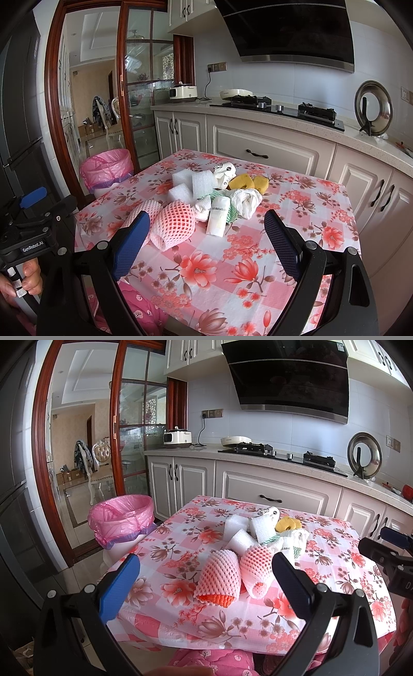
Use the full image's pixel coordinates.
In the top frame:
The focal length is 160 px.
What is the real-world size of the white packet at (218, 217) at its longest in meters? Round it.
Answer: 0.09 m
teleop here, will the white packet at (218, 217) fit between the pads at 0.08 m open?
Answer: Yes
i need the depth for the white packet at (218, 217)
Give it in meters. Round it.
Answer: 0.34 m
